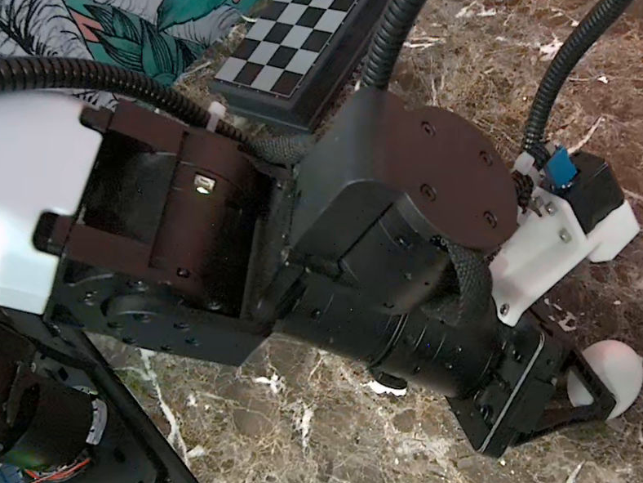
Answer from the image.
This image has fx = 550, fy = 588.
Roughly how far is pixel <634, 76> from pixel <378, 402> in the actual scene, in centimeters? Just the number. 33.6
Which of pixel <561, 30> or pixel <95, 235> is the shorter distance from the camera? pixel <95, 235>
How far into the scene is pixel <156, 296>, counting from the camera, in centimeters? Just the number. 20.5
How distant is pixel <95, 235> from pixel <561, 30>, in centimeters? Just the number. 46.1
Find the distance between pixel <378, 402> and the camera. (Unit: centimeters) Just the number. 40.6
